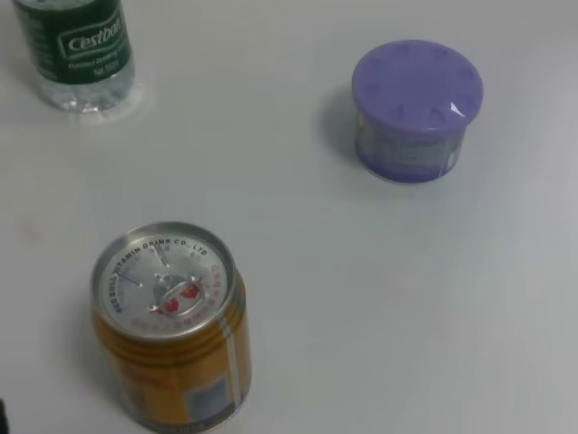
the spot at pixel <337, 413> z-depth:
15.3 in
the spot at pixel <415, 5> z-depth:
23.5 in
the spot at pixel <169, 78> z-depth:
21.4 in
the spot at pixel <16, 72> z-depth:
21.3 in
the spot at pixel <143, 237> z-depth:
13.6 in
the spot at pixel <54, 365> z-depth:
15.9 in
